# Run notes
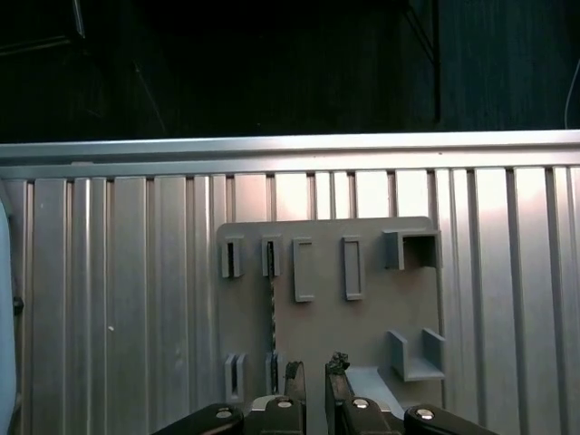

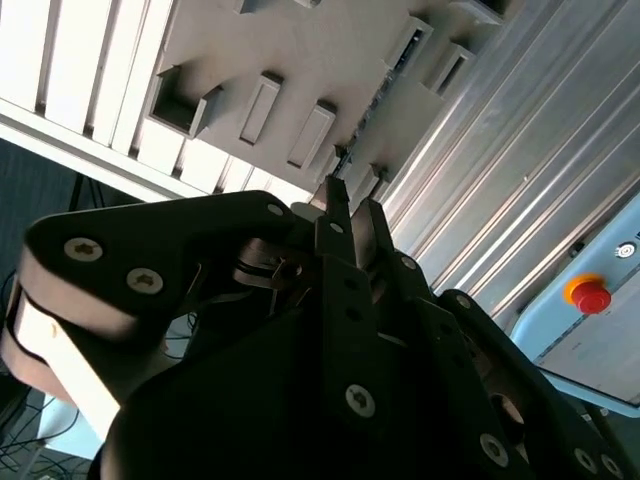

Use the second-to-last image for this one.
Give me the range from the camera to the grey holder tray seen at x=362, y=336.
33.9 centimeters

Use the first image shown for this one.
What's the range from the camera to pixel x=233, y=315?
34.1 centimeters

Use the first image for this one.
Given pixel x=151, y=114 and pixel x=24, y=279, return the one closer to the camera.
pixel x=24, y=279

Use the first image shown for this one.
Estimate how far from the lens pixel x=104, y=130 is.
115.4 centimeters

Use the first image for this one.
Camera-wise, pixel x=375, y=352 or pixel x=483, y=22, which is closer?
pixel x=375, y=352

